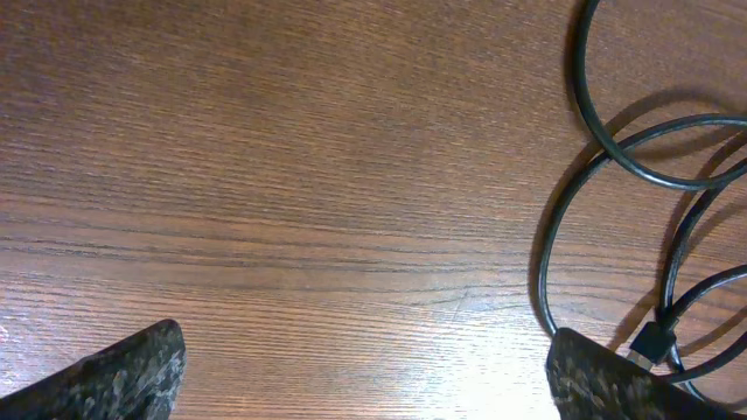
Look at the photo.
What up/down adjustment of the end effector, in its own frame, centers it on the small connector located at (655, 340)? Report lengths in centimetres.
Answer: Down by 8.4cm.
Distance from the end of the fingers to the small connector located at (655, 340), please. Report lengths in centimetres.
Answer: 19.7cm.
